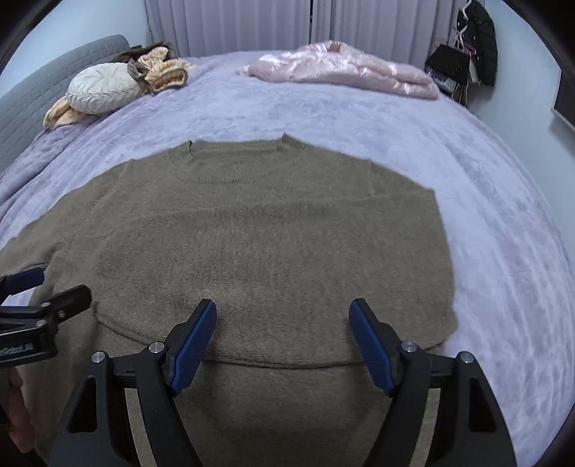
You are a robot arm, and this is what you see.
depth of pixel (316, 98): 35.9 centimetres
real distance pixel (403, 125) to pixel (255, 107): 26.8 centimetres
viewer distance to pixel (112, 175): 24.5 centimetres
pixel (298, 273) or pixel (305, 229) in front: pixel (298, 273)
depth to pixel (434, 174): 23.6 centimetres
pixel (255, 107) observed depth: 34.3 centimetres
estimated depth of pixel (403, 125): 30.6 centimetres
